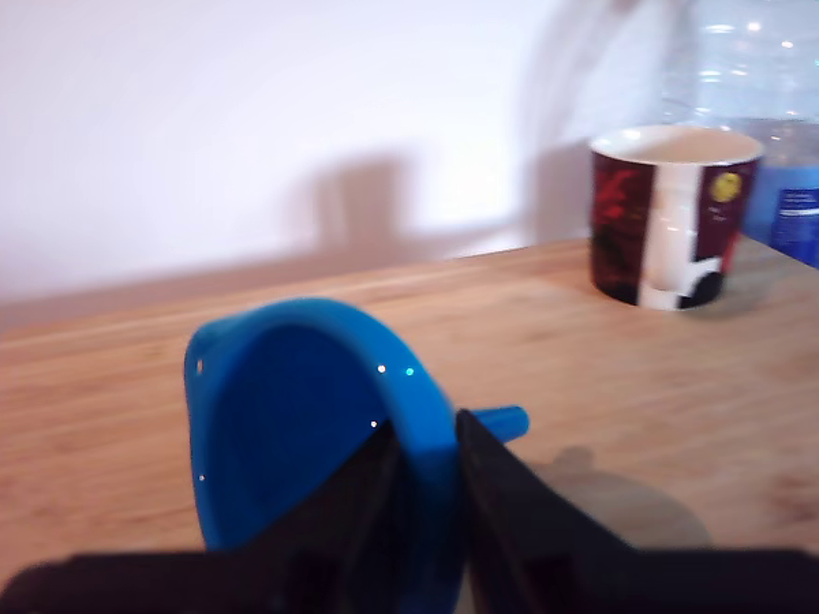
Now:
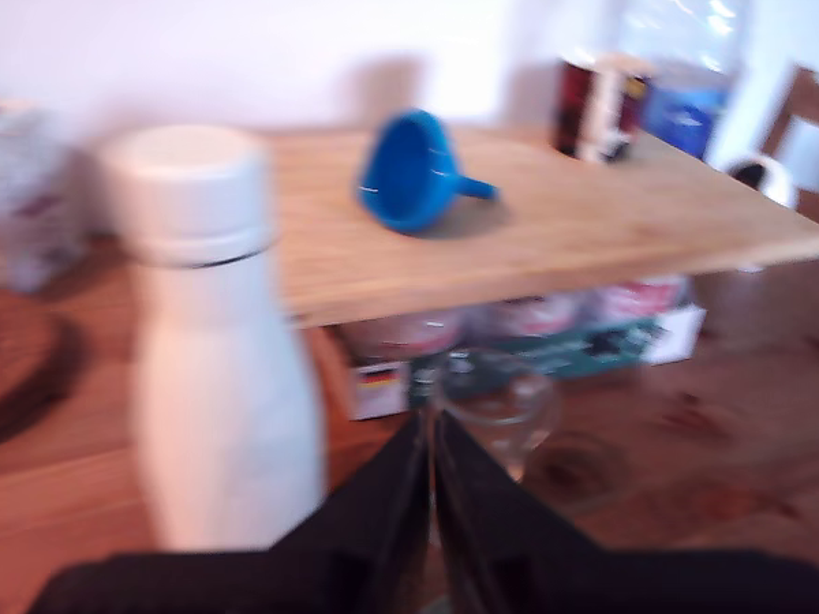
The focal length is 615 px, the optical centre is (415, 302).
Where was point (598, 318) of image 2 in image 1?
out of view
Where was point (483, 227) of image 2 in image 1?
hidden
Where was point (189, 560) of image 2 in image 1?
on the gripper
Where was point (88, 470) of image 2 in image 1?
out of view
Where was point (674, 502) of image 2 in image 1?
out of view
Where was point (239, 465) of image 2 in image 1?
out of view
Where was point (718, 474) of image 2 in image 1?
out of view
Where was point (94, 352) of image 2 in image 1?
out of view
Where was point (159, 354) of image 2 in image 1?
out of view
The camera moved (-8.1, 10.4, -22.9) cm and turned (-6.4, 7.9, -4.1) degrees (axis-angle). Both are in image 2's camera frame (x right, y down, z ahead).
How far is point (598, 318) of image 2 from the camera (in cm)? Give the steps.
Same point in image 1: out of view, so can't triangulate
Estimated depth ≈ 48.1 cm
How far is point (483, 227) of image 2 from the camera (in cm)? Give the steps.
Same point in image 1: hidden, so can't triangulate
Estimated depth ≈ 44.8 cm
